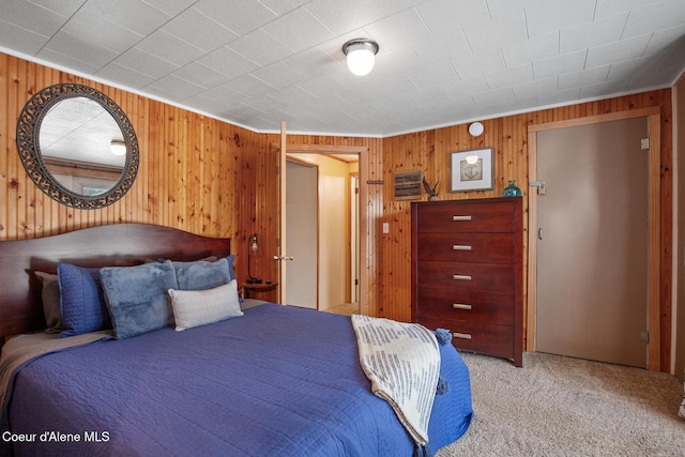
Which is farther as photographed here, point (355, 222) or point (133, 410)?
point (355, 222)

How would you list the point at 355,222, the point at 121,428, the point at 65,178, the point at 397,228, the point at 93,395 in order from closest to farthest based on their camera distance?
the point at 121,428
the point at 93,395
the point at 65,178
the point at 397,228
the point at 355,222

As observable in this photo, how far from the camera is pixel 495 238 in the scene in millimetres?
2898

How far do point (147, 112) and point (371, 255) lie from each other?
106 inches

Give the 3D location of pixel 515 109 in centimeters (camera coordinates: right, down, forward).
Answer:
(168, -116, 322)

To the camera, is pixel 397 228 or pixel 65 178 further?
pixel 397 228

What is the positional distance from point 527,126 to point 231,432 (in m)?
3.48

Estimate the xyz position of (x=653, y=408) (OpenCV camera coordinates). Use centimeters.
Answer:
(201, 116, 215)

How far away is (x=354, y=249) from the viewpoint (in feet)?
17.6

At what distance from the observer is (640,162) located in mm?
2789

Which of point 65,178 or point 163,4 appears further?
point 65,178

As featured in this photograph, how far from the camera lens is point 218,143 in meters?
3.39

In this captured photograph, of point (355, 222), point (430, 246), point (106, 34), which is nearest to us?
point (106, 34)

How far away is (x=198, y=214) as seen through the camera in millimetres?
3178

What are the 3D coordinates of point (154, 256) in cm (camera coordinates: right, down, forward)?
(-151, 22, 266)

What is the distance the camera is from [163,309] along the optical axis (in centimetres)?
202

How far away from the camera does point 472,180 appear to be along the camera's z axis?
3.48 m

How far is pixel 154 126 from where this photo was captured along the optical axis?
2.83 metres

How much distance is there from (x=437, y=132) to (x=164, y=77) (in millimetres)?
2686

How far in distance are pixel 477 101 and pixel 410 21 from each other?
1.45 meters

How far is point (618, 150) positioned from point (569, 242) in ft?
2.87

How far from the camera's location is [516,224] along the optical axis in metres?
2.81

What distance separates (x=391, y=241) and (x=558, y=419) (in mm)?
2309
